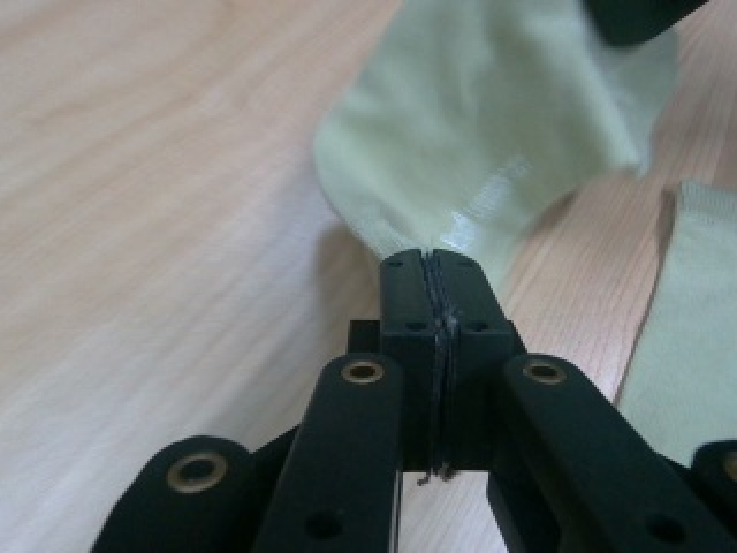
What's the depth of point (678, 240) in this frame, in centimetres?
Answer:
18.6
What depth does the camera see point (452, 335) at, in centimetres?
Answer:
8.3
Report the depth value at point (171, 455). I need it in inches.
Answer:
2.4
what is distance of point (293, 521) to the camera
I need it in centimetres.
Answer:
4.9
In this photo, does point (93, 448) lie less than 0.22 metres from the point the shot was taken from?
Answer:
yes
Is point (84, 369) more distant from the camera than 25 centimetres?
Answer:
no
